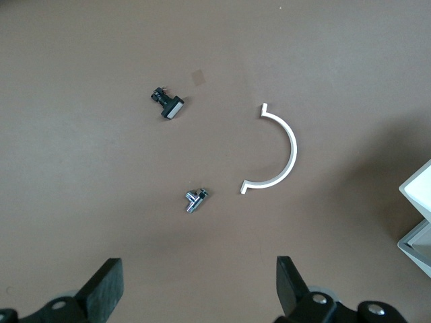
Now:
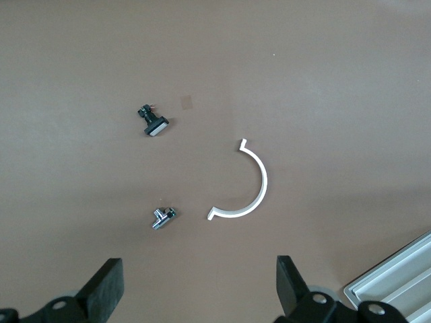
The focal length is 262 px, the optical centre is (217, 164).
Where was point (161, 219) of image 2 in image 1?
[194, 201]
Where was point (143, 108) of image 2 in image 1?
[155, 91]
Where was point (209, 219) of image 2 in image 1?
[243, 192]
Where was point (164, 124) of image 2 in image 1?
[180, 104]
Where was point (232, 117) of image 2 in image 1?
[248, 83]
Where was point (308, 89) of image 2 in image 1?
[324, 37]
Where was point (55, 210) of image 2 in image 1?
[90, 210]
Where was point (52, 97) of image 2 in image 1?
[65, 100]
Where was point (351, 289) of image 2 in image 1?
[406, 242]
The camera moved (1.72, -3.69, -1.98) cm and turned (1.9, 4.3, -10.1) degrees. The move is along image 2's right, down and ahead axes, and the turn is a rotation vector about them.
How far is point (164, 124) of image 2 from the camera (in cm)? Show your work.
Match in image 1: (180, 104)
Lens distortion: small
Corrected for the turn = (180, 104) rotated by (-1.9, -4.3, 10.1) degrees = (171, 105)
Shift in y = 105 - 124 = -19 px
Pixels from centre = 105 - 164 = -59 px
Depth = (focal length × move down - pixels from centre × move ahead) / shift = (262 × (-3.69) - (-59) × (-1.98)) / (-19) = (-966.78 - 116.82) / (-19) = -1083.6 / (-19) = 57.0 cm
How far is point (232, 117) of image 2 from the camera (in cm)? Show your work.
Match in image 1: (248, 83)
Lens distortion: small
Corrected for the turn = (248, 83) rotated by (-1.9, -4.3, 10.1) degrees = (241, 98)
Shift in y = 98 - 117 = -19 px
Pixels from centre = 98 - 164 = -66 px
Depth = (focal length × move down - pixels from centre × move ahead) / shift = (262 × (-3.69) - (-66) × (-1.98)) / (-19) = (-966.78 - 130.68) / (-19) = -1097.46 / (-19) = 57.8 cm
